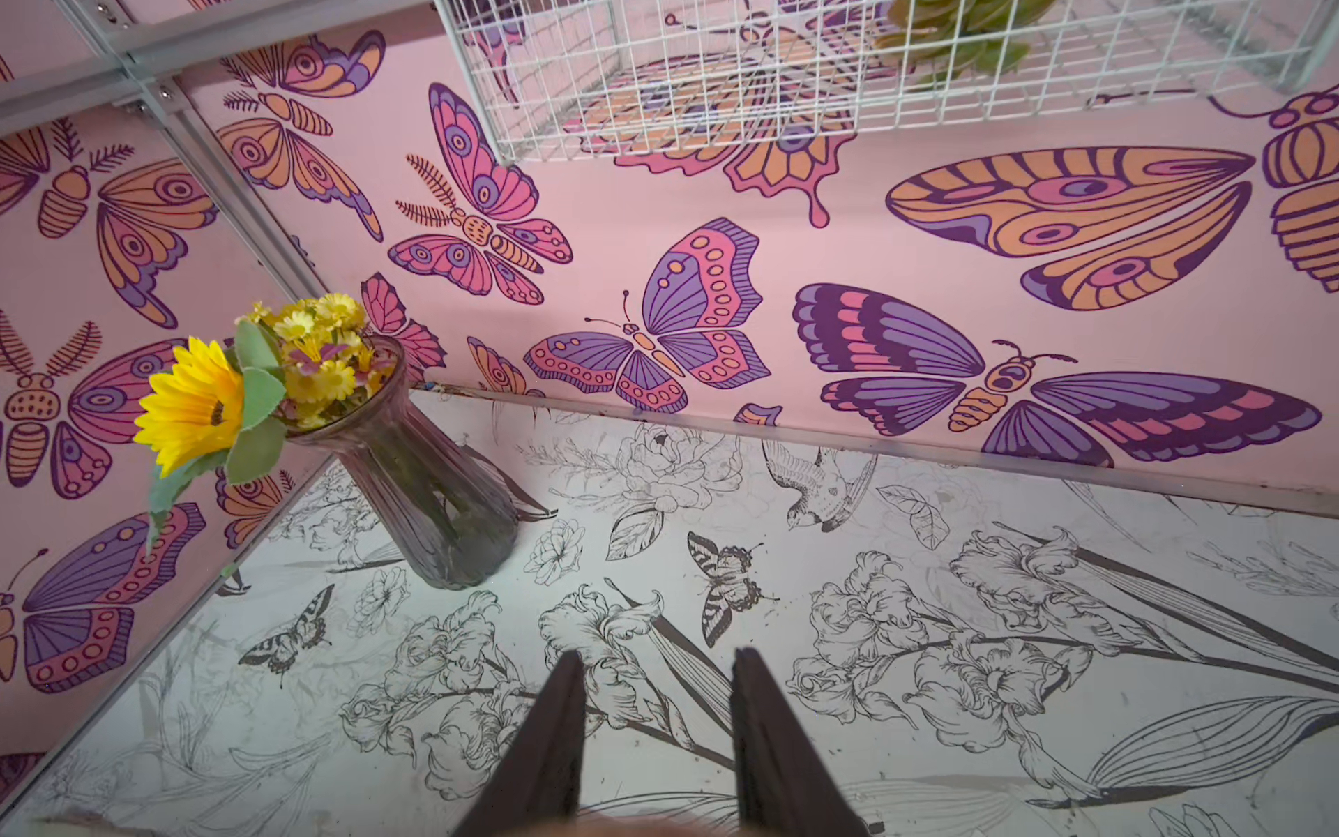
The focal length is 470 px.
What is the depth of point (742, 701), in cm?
8.3
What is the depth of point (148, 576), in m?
0.520
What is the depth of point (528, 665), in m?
0.389
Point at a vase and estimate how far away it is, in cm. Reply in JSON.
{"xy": [443, 507], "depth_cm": 39.0}
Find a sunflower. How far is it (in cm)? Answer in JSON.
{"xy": [188, 423], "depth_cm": 28.0}
